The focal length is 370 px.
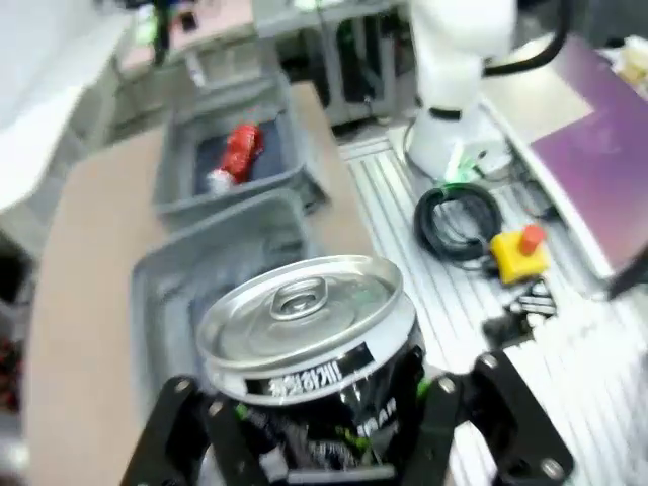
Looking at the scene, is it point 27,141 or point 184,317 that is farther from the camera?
point 27,141

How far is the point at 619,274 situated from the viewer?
1.255 ft

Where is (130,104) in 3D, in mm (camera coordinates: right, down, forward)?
(-1586, -1155, 2515)

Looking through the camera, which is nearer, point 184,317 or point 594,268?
point 184,317

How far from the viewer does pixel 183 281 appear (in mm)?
453

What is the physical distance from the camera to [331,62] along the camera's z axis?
161.8cm

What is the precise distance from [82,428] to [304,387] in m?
0.483

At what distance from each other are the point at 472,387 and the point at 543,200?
65.8cm

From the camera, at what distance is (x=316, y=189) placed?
0.508m

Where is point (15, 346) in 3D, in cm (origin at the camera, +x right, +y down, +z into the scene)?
(-123.9, 39.2, 104.4)

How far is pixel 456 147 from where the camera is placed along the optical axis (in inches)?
24.27

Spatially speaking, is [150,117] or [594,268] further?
[150,117]

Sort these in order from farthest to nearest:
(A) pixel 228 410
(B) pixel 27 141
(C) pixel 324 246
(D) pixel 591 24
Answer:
(D) pixel 591 24, (B) pixel 27 141, (C) pixel 324 246, (A) pixel 228 410

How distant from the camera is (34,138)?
88.1 cm

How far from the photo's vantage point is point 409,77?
7.267 ft

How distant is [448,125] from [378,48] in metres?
1.298

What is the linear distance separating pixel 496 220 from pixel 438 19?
357 mm

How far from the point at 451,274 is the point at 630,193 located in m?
0.393

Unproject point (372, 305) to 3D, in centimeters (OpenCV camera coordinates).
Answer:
(1.4, 1.7, 11.1)

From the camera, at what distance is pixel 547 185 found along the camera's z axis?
60.5cm

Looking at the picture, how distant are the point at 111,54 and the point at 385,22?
1298mm

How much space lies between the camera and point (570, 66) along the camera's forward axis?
0.676 metres

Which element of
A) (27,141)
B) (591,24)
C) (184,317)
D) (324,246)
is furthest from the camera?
(591,24)
